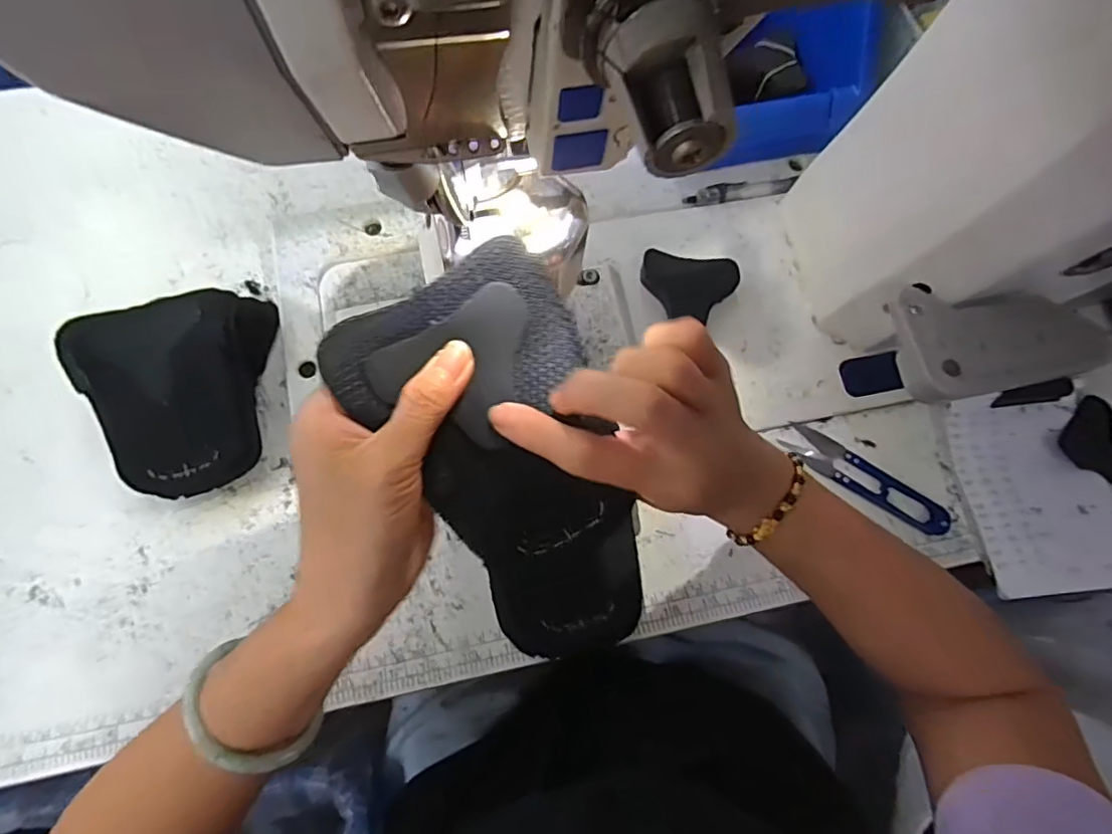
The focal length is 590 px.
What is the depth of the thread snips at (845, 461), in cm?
41.4
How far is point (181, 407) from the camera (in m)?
0.37
